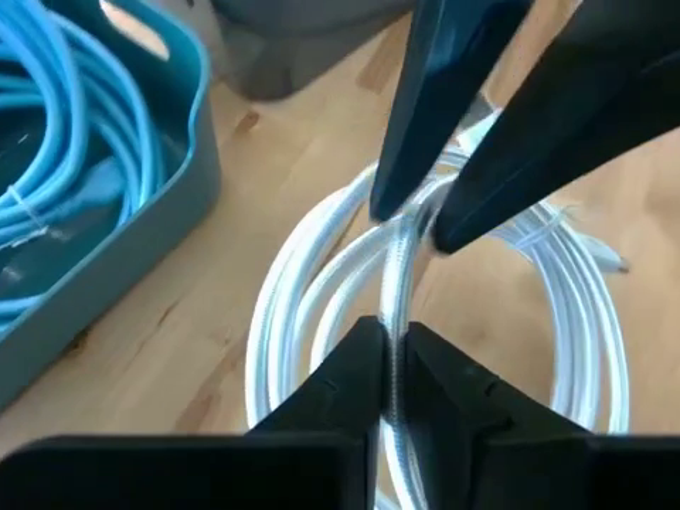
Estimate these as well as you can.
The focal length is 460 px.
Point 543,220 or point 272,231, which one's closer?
point 543,220
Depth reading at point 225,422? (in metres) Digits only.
0.195
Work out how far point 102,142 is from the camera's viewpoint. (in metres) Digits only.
0.222
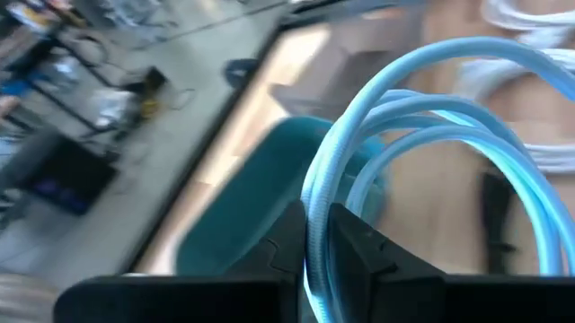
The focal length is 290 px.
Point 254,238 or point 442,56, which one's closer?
point 442,56
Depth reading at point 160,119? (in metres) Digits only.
2.716
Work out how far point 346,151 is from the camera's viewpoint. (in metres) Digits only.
0.098
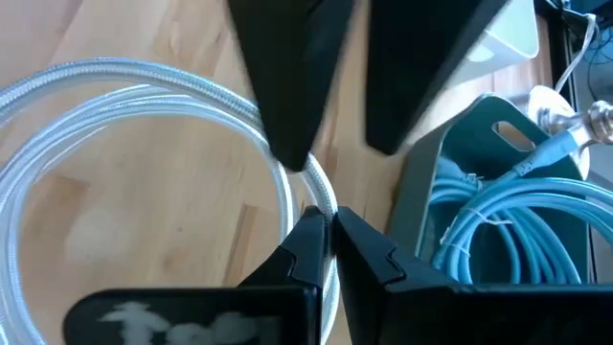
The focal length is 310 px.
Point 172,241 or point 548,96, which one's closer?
point 172,241
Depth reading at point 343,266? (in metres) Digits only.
0.093
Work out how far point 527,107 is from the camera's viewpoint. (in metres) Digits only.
0.343
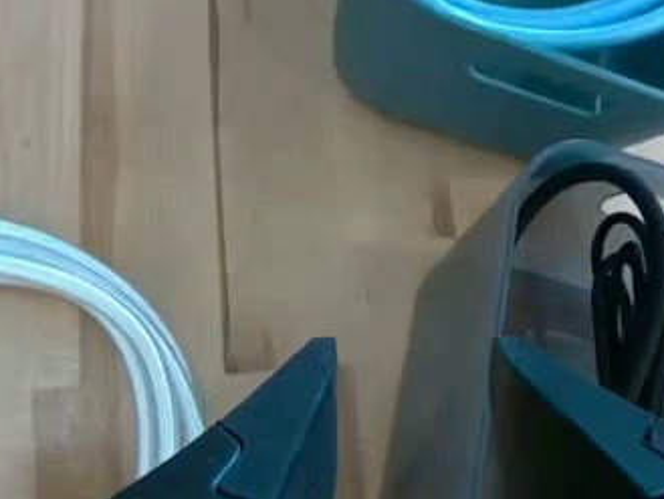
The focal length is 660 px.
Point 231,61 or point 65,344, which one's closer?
point 65,344
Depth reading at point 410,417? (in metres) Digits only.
0.207
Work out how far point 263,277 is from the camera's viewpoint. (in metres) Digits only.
0.223
